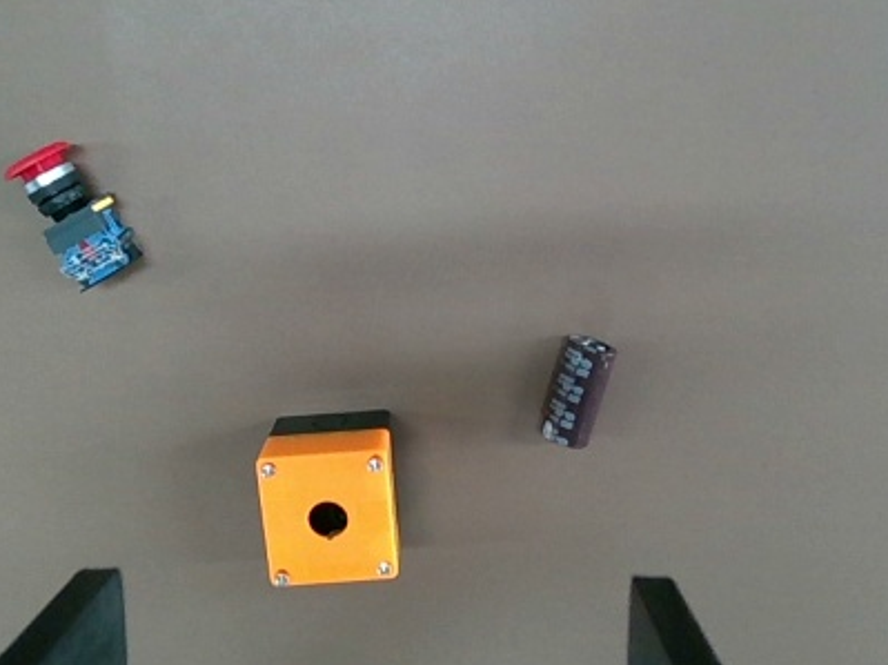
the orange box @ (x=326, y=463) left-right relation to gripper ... left
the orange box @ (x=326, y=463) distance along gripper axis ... 29.9cm
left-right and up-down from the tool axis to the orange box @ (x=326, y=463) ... left: 4.9cm; down: 7.3cm
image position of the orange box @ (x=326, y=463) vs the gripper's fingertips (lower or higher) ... higher
